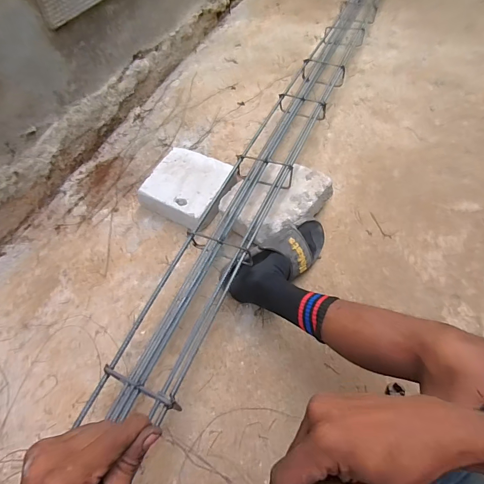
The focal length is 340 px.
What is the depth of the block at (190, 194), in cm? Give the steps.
Edges: (149, 176), (218, 211)
True size: about 21.6 cm
Size in pixels = sqrt((218 - 149)^2 + (211 - 176)^2) = 77 px
Distance from the camera = focal length * true size / size in pixels = 340 * 21.6 / 77 = 95.4 cm
